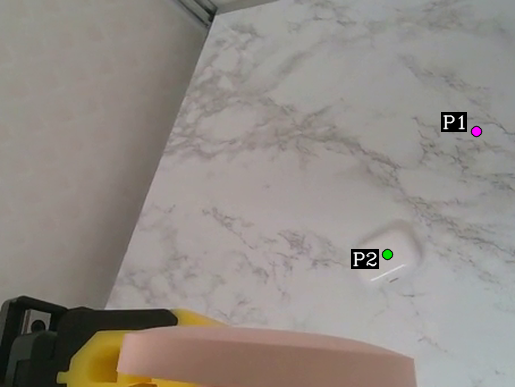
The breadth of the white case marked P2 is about 0.061 metres.
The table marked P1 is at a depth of 0.402 metres.
